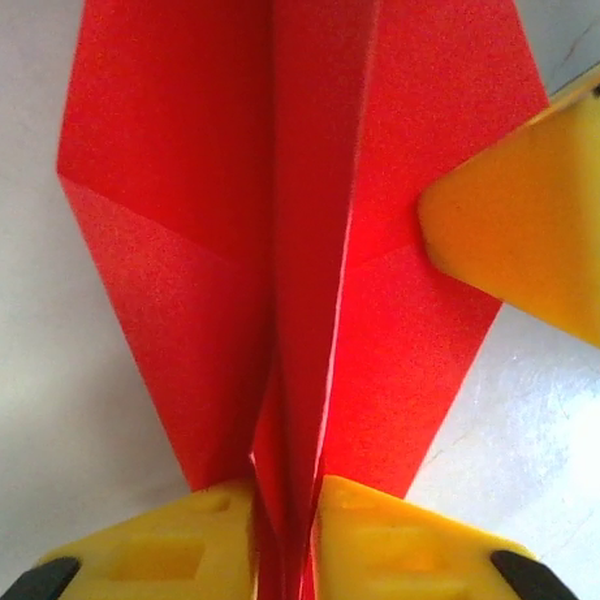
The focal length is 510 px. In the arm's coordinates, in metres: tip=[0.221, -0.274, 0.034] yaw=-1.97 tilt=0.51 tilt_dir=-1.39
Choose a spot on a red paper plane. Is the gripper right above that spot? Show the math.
Red paper plane: pixel (198, 223)
Going straight down, the gripper lands at: (285, 502)
Gap right in the image ≈ -0.010 m
Gap up in the image ≈ 0.051 m
Image right, in the arm's axes = (cos(yaw), sin(yaw)) = (cos(-1.97), sin(-1.97)) = (-0.389, -0.921)
Image up, in the arm's axes = (-sin(yaw), cos(yaw)) = (0.921, -0.389)
Move = gap right × image right + gap up × image up = -0.010 × (-0.389, -0.921) + 0.051 × (0.921, -0.389) = (0.051, -0.011) m
Goal = tip + move = (0.221, -0.274) + (0.051, -0.011) = (0.272, -0.285) m
Length of the move = √(0.051² + (-0.011)²) = 0.052 m
Lined up (within 0.02 m)? 0.052 ≥ 0.02, so no
